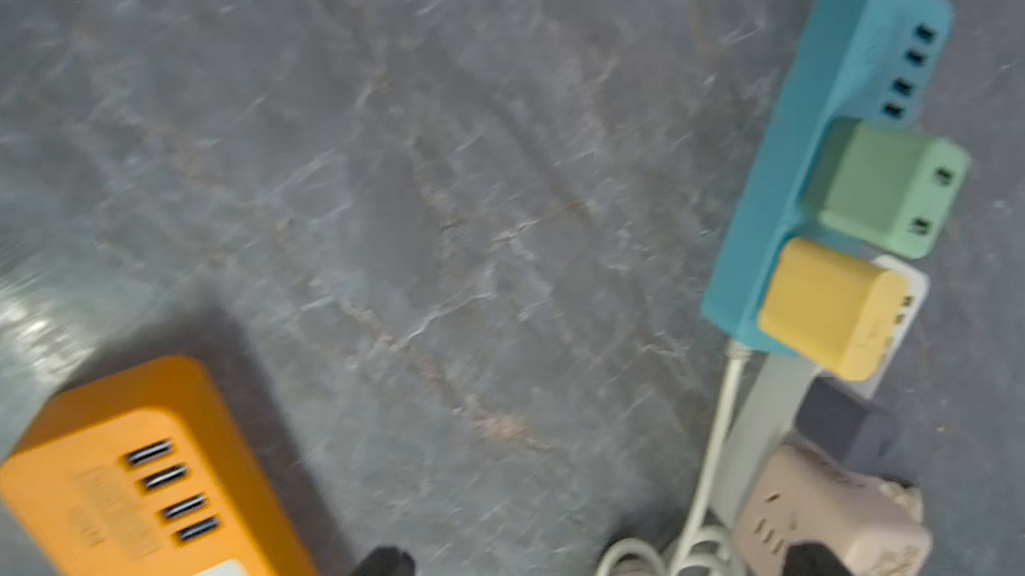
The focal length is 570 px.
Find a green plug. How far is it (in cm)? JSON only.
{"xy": [887, 175], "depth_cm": 21.0}
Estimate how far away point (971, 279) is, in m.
0.36
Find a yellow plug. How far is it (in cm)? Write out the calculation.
Pixel: (831, 309)
Opposite edges: (812, 361), (850, 256)
Size in pixels = √((850 - 812)² + (361 - 256)²) = 112 px
Real size ≈ 4.1 cm
Distance = focal length × real size / size in pixels = 570 × 4.1 / 112 = 20.9 cm
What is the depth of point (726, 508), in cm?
30.8
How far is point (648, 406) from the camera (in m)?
0.29
